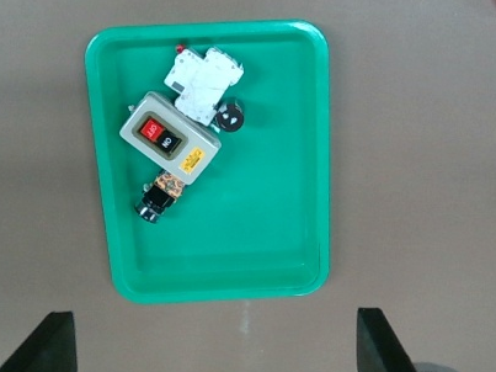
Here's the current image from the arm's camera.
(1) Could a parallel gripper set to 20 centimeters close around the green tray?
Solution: No
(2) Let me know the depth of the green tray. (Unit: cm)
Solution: 60.0 centimeters
